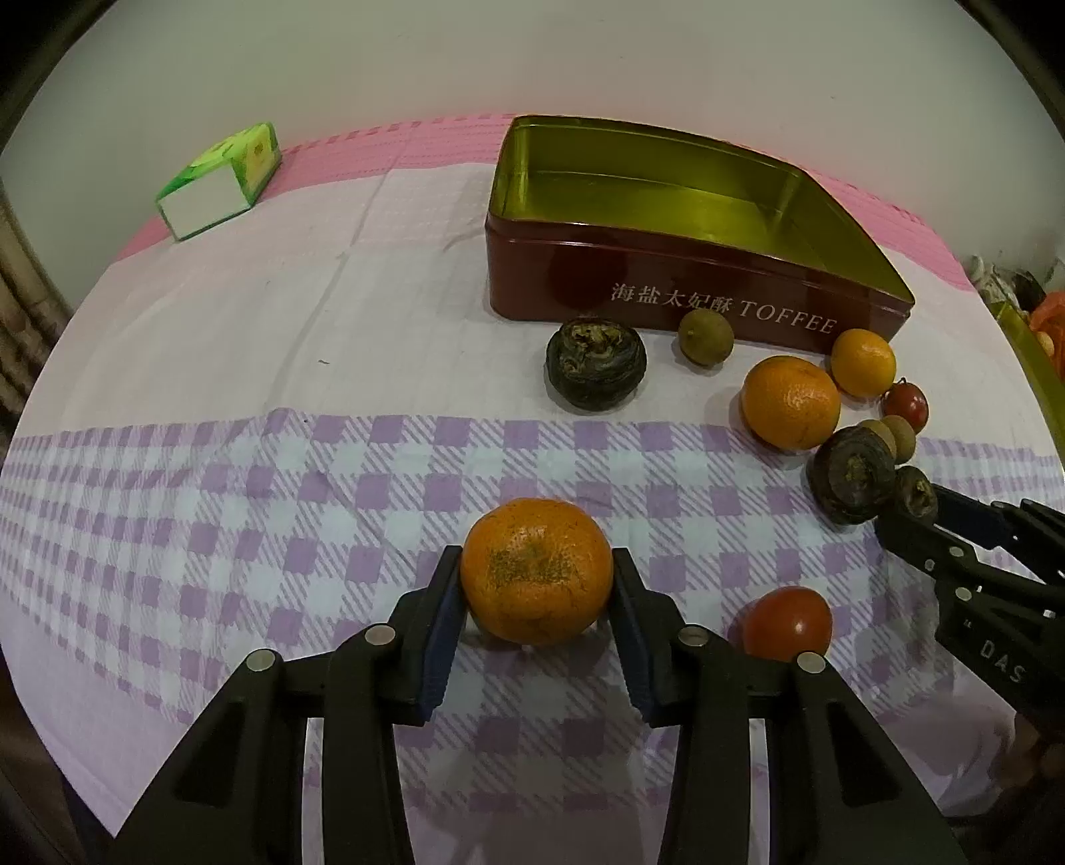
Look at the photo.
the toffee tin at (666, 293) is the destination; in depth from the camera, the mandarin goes farther
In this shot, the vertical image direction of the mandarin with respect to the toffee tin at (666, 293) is down.
